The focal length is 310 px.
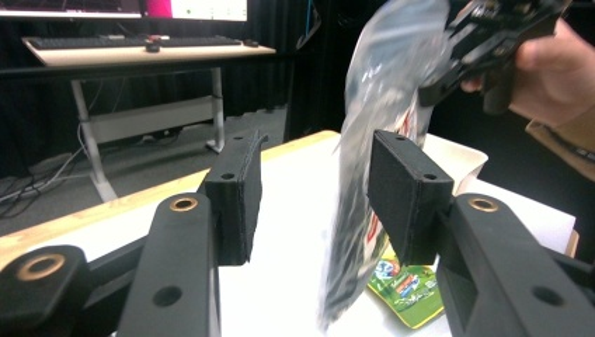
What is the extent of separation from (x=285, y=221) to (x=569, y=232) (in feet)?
1.59

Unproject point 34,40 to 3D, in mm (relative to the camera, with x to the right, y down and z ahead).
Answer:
(-1069, -524, 1230)

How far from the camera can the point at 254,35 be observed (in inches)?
97.91

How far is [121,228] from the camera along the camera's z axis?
44.1cm

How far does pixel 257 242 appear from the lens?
1.436 ft

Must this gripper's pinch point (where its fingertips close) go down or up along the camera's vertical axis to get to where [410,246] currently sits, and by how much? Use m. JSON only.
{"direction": "down", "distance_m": 0.026}

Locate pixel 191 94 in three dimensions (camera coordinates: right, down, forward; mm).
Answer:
(-757, -531, 2175)

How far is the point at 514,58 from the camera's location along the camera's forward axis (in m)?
0.25

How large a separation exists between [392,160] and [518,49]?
0.769ft

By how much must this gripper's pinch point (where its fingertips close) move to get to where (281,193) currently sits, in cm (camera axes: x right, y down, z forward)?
(-3.4, 4.9, 44.8)

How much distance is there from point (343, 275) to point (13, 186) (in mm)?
2083

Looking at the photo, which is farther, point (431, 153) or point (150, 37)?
point (150, 37)

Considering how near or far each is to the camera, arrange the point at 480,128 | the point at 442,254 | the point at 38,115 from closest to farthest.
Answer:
the point at 442,254
the point at 480,128
the point at 38,115

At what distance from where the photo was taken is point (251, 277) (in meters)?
0.38

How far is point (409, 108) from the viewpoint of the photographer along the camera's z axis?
8.65 inches

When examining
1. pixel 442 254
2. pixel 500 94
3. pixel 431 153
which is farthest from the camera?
pixel 431 153

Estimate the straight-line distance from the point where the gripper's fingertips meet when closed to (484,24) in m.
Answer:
0.26

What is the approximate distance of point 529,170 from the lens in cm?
71.1

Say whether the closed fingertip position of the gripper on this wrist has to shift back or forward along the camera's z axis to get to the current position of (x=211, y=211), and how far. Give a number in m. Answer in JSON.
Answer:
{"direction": "back", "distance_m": 0.034}

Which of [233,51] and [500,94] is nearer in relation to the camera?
[500,94]

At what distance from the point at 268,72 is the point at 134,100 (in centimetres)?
120.7

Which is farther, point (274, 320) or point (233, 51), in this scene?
point (233, 51)

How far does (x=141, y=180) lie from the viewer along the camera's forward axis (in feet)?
5.77

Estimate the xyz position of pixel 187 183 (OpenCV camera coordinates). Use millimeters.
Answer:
(-207, 27, 573)

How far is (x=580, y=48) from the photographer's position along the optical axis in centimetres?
25.4

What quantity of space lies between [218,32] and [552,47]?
230.9 cm

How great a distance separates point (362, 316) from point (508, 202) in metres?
0.42
